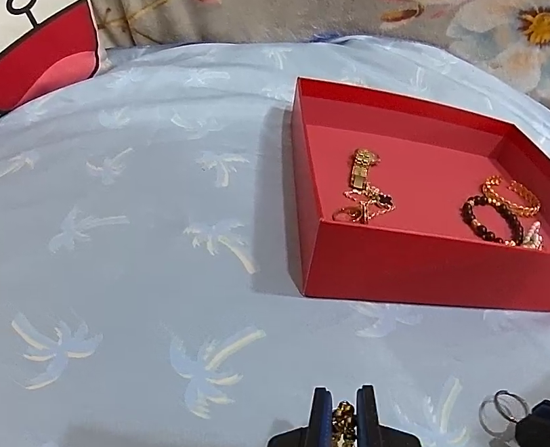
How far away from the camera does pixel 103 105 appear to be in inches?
14.95

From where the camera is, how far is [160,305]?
200 millimetres

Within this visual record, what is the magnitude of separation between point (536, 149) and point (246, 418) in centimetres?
36.9

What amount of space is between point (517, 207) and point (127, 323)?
32.0 centimetres

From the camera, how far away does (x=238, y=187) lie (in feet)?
0.98

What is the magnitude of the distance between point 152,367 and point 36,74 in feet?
1.21

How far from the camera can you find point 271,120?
0.40m

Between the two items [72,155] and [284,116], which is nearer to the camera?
[72,155]

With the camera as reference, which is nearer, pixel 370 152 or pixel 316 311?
pixel 316 311

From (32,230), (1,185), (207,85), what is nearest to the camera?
(32,230)

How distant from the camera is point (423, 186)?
1.105ft

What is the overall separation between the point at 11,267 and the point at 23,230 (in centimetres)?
3.4

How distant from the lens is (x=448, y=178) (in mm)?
358

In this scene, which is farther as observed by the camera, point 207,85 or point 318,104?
point 207,85

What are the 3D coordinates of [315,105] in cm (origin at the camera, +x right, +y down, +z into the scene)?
(3.7, -11.6, 39.4)

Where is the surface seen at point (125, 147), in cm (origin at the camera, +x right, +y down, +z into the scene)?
(-12.7, -6.7, 33.4)

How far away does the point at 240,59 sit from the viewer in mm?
490

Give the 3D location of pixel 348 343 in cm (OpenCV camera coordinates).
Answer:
(3.5, 5.8, 19.3)

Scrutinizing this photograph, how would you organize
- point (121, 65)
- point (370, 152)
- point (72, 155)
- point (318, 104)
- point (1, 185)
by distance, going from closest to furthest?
point (1, 185) → point (72, 155) → point (370, 152) → point (318, 104) → point (121, 65)

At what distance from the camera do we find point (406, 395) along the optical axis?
0.17 meters

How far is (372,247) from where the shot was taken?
0.642ft

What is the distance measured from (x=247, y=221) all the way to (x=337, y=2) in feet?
1.26

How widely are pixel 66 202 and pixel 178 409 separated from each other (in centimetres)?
17.6
